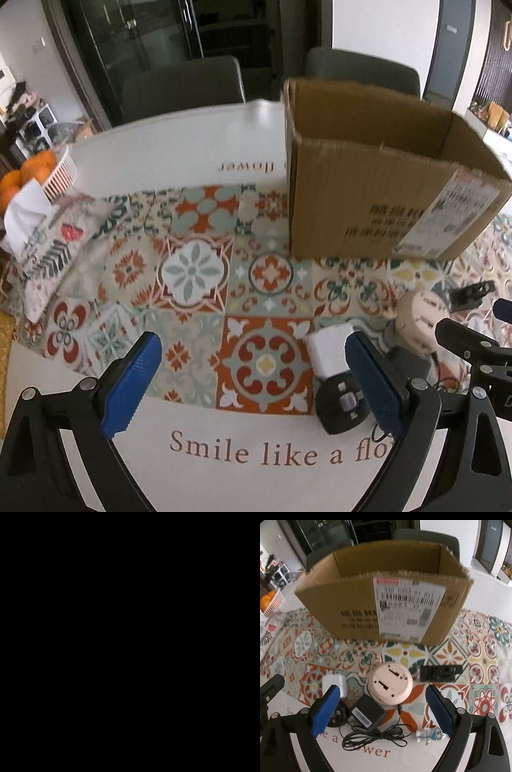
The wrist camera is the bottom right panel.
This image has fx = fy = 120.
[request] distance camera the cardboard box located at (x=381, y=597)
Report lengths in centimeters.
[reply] Somewhere near 13.3 cm.
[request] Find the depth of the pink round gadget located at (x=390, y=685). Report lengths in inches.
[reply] That's 6.8 in.
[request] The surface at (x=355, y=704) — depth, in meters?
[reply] Maybe 0.175 m.
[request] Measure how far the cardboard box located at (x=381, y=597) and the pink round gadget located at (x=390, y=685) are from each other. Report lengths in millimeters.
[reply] Roughly 122 mm.
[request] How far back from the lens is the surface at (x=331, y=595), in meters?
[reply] 0.135 m.
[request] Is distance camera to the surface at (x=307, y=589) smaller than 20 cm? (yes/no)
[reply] Yes.
